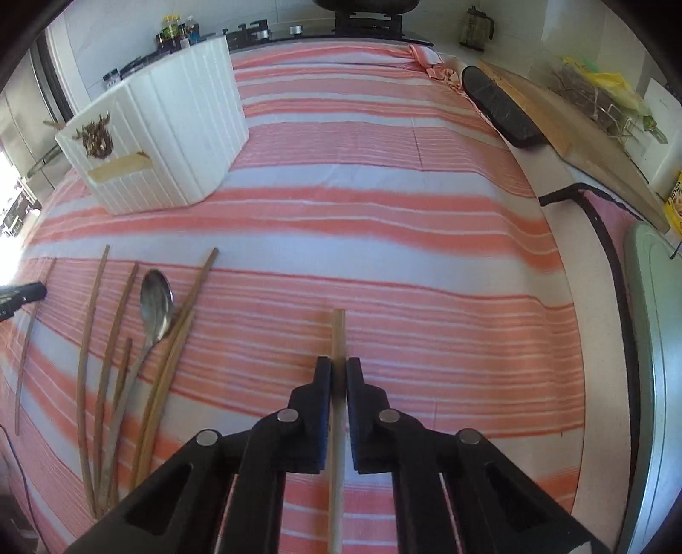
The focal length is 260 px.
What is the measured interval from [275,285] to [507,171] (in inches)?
9.13

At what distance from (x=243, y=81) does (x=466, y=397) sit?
1.794 feet

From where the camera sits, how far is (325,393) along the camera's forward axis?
0.299 ft

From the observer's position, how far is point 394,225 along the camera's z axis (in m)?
0.163

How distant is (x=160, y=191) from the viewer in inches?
6.63

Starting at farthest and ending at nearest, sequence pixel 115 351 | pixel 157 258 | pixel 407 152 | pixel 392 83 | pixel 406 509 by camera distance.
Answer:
1. pixel 392 83
2. pixel 407 152
3. pixel 157 258
4. pixel 115 351
5. pixel 406 509

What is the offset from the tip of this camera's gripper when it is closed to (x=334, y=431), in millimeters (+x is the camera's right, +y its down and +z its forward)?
(-2, 26, -20)

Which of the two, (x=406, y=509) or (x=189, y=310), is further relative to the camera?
(x=189, y=310)

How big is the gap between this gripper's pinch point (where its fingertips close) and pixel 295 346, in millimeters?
24

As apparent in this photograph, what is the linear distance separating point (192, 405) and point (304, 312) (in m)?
0.083

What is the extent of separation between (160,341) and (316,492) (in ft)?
0.410

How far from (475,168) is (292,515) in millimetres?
272

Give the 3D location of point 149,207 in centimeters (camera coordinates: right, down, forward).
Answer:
(-17.1, -7.9, 18.5)

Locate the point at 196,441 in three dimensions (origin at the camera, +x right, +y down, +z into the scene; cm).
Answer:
(-4.2, 4.4, 6.1)

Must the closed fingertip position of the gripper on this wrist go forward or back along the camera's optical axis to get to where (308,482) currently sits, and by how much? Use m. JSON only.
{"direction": "back", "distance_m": 0.028}

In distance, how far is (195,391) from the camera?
122 millimetres

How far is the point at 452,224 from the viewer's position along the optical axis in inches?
6.30

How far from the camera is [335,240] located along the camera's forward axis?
0.161 m

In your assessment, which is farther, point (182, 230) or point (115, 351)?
point (182, 230)

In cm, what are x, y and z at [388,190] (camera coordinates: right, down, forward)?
(3.8, -7.6, 17.8)

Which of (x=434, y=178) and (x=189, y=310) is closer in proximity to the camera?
(x=189, y=310)

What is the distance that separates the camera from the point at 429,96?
278mm

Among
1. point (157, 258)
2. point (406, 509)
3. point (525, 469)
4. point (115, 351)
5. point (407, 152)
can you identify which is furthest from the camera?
point (407, 152)

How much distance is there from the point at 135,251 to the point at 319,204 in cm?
15.7

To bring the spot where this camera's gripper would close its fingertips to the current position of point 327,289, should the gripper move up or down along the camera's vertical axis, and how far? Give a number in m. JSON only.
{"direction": "up", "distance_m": 0.040}

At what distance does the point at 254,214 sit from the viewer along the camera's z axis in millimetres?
175

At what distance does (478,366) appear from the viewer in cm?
12.2
